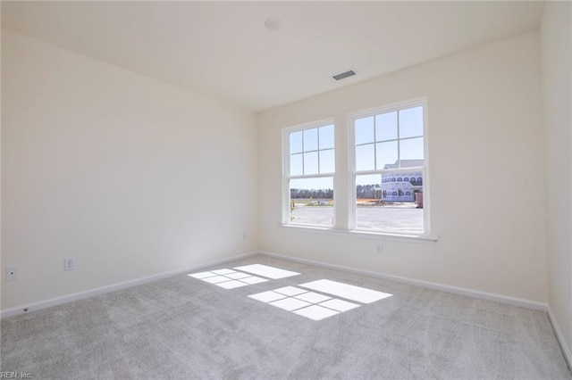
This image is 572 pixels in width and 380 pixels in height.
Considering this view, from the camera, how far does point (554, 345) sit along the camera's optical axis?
6.15 ft

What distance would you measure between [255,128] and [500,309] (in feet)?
13.7

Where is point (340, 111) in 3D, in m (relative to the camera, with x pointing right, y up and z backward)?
(0.78, 1.12, -3.80)

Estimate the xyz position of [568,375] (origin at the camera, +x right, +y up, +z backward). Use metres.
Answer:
(1.68, -1.11, -1.58)

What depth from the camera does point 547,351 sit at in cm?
181

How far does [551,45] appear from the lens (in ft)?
6.65

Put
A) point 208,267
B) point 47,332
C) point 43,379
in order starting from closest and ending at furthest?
point 43,379, point 47,332, point 208,267

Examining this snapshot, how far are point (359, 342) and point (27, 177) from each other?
3.29 meters

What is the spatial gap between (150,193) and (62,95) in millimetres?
1339

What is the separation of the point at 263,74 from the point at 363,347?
120 inches

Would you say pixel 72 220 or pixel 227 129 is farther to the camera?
pixel 227 129

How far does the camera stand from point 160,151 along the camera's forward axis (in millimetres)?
3498

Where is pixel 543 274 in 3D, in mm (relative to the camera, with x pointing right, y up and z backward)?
(2370, -776, -2434)

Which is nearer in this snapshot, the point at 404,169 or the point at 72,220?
the point at 72,220

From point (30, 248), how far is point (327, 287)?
3.00m

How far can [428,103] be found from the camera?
3.05 meters

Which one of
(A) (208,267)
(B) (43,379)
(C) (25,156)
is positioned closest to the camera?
(B) (43,379)

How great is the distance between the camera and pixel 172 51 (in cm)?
277

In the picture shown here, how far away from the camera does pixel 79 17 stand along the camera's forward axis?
2.24 meters

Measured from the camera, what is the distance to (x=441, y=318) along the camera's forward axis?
229cm

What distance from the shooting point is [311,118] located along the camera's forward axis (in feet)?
13.6

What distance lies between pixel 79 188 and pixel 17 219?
1.80 feet

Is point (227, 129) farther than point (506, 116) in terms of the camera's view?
Yes
